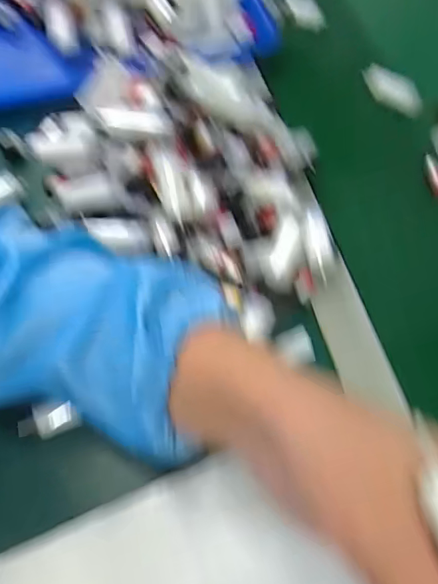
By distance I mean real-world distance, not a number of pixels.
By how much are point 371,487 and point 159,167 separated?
0.268m

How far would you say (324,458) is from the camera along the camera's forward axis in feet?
0.688

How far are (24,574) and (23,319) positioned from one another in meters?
0.166

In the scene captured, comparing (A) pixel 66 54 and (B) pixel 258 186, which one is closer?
(B) pixel 258 186

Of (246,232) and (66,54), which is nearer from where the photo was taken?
(246,232)

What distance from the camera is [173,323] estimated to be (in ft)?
0.807

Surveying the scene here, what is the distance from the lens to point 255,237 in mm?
408

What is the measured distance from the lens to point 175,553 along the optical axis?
32.2cm

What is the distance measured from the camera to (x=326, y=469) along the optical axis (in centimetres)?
21.0

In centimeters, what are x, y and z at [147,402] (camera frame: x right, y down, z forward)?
(-3.4, 5.3, 24.1)

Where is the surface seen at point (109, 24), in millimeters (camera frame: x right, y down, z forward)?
(-113, -278, 528)

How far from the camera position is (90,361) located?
0.265 meters

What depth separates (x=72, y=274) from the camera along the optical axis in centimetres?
28.1

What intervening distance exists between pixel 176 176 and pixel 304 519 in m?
0.255

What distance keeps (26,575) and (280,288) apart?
261 millimetres

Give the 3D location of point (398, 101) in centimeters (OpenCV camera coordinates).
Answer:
(18.4, -19.6, 51.4)

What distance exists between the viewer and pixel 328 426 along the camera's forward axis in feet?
0.680

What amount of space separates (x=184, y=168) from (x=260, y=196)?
0.063 metres

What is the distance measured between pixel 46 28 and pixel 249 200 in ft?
0.999

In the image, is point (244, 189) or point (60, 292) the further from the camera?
point (244, 189)

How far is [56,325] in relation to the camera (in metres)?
0.273

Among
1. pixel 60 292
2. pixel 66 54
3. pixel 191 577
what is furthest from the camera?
pixel 66 54

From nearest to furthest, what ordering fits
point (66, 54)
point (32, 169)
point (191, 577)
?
point (191, 577)
point (32, 169)
point (66, 54)
